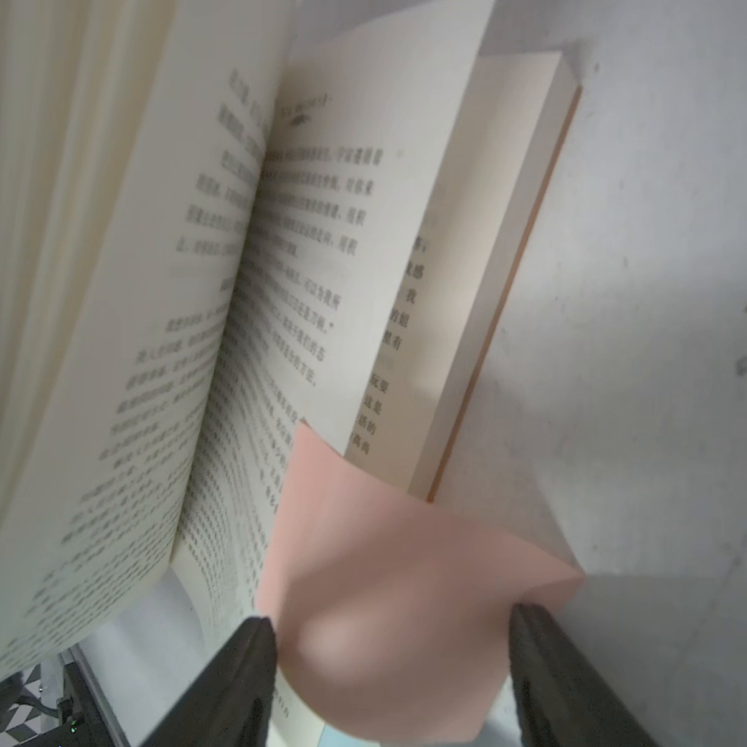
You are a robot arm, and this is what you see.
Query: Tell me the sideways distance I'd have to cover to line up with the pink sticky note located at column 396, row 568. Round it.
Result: 0.01 m to the right.
